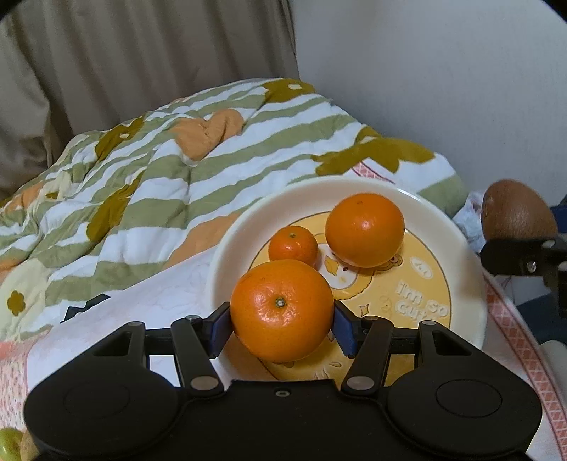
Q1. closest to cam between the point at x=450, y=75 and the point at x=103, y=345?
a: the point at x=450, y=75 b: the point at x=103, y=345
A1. b: the point at x=103, y=345

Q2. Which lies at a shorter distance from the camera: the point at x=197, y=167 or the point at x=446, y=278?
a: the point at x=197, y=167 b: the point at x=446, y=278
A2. b: the point at x=446, y=278

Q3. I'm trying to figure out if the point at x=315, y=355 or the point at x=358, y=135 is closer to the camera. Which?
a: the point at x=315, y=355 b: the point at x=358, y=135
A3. a: the point at x=315, y=355

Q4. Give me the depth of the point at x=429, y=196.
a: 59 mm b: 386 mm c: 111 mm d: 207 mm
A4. b: 386 mm

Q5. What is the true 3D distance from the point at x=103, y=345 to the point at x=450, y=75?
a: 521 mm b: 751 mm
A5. b: 751 mm

